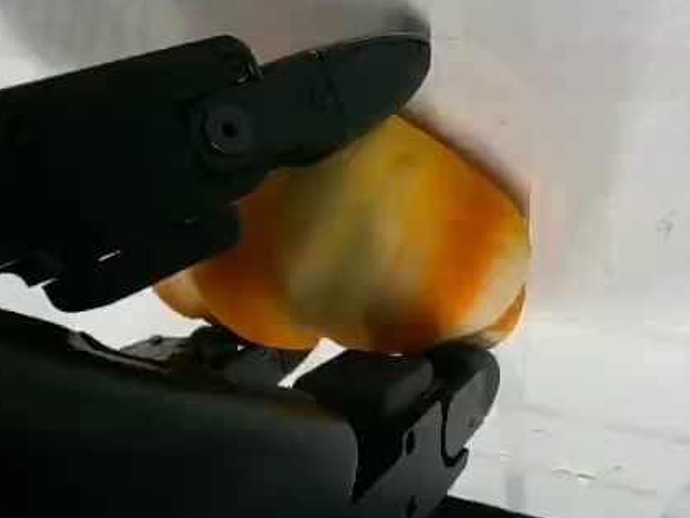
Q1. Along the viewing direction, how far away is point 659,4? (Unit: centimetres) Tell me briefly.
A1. In this image, the depth of point 659,4 is roughly 10.3 cm.

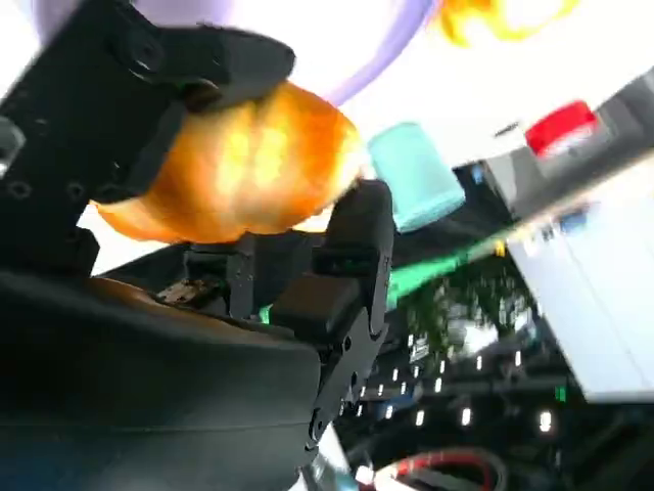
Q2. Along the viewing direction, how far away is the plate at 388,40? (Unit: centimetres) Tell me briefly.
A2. In this image, the depth of the plate at 388,40 is roughly 24.3 cm.

